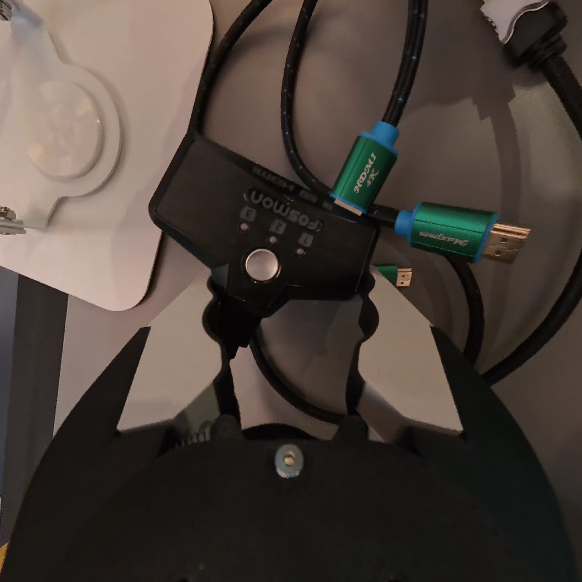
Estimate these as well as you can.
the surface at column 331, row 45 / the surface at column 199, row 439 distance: 8.4 inches.
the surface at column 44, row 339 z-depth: 8.1 inches.
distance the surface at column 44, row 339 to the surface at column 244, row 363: 6.9 inches.
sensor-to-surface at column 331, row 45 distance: 5.9 inches.
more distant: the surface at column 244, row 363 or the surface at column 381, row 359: The surface at column 244, row 363.
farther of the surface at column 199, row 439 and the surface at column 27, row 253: The surface at column 27, row 253.
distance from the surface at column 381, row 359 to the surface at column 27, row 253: 10.6 inches.
